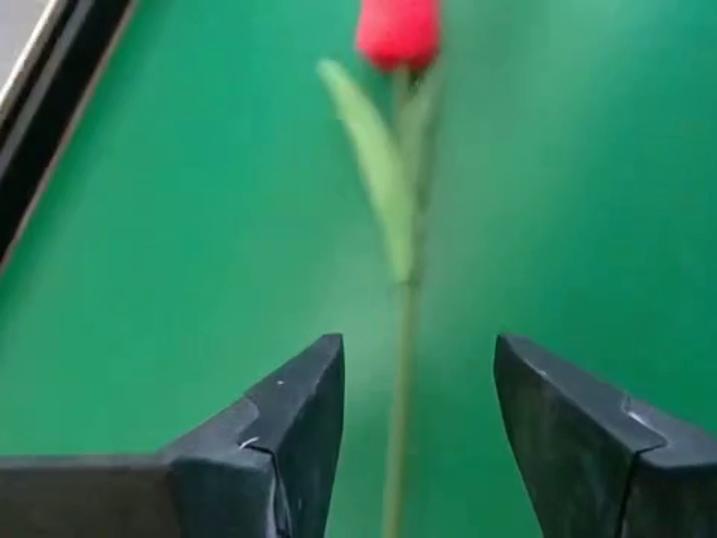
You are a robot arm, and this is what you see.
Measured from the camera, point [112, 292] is 0.23 m away.
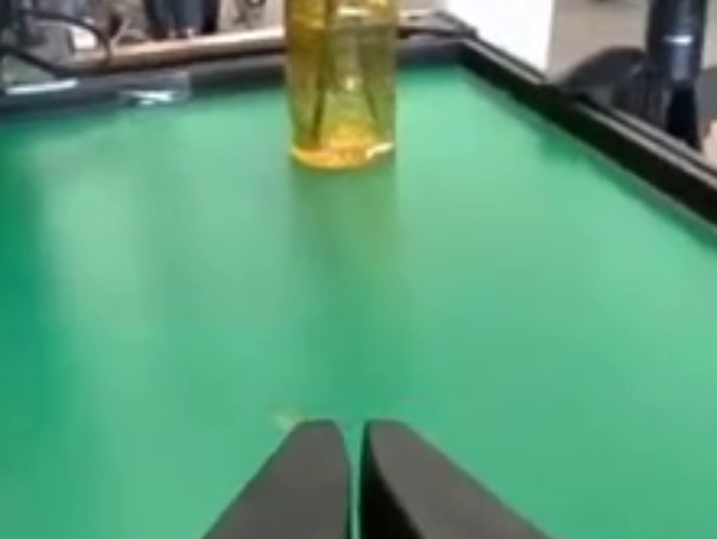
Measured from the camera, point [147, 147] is 0.65 m away.
